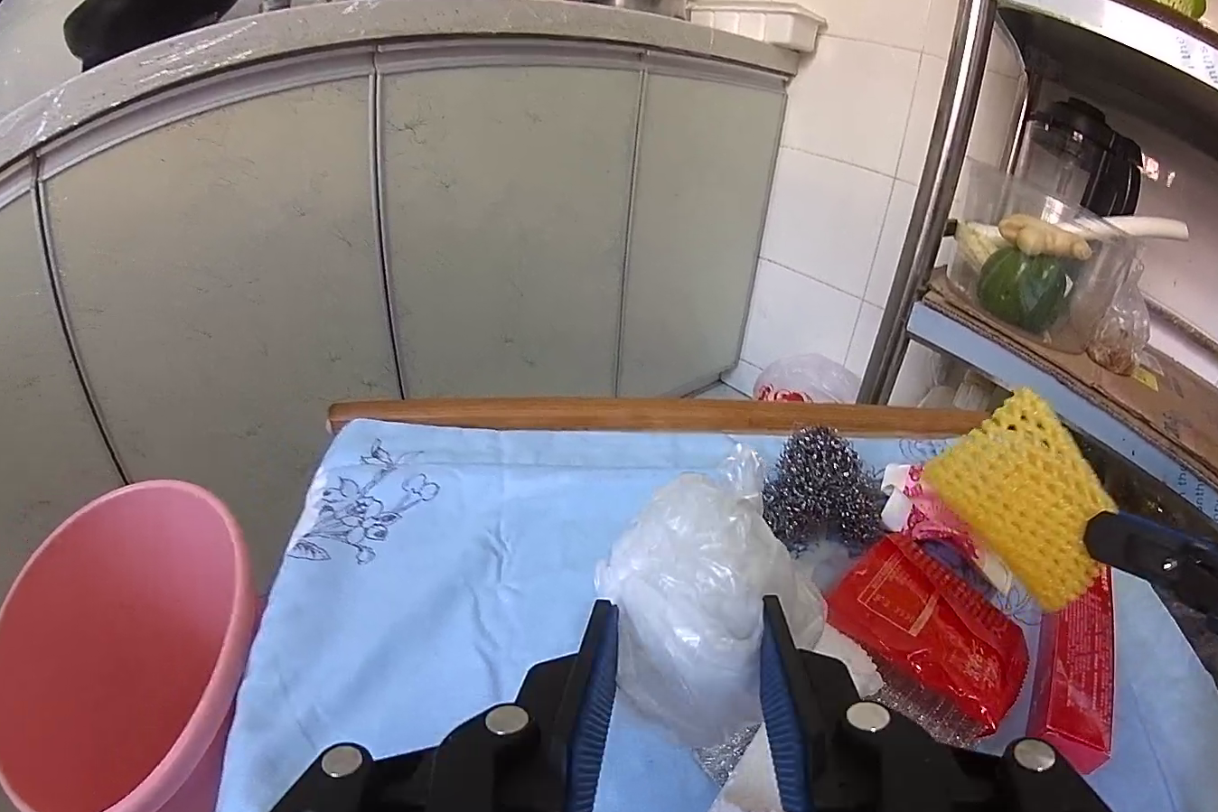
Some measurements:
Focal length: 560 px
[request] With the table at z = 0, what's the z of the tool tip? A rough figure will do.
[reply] Approx. 89 millimeters
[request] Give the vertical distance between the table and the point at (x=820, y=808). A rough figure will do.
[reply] Approx. 128 millimeters
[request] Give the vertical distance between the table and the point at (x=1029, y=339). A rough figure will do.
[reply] Approx. 35 millimeters
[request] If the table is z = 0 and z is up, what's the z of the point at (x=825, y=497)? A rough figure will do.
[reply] Approx. 30 millimeters
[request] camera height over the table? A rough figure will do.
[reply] Approx. 201 millimeters
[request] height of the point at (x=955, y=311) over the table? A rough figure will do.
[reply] Approx. 28 millimeters
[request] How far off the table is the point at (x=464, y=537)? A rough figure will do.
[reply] Approx. 0 millimeters
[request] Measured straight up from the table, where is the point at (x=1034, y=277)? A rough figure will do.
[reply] Approx. 96 millimeters
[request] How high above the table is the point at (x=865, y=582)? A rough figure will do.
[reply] Approx. 34 millimeters
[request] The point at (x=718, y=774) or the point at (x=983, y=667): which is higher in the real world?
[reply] The point at (x=983, y=667)
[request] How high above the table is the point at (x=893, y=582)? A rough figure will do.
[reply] Approx. 35 millimeters
